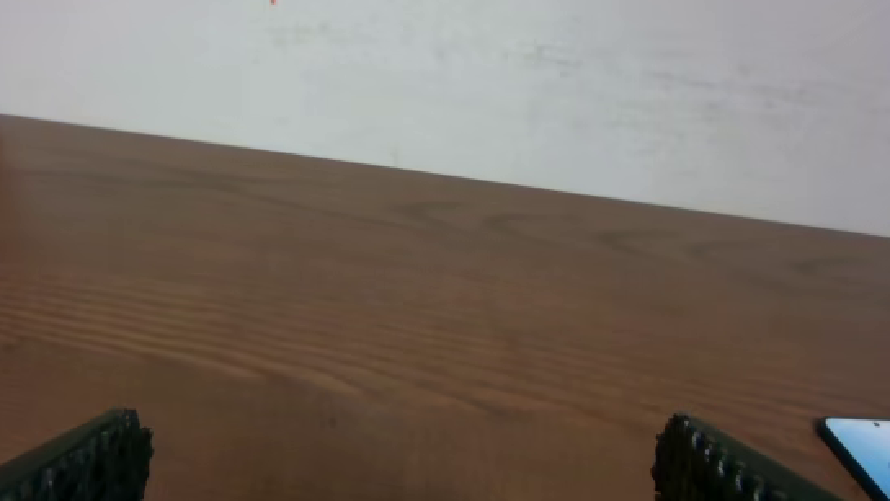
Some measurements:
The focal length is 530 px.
**Work out how far the gripper fingertips are from the blue-screened phone.**
36.8 centimeters

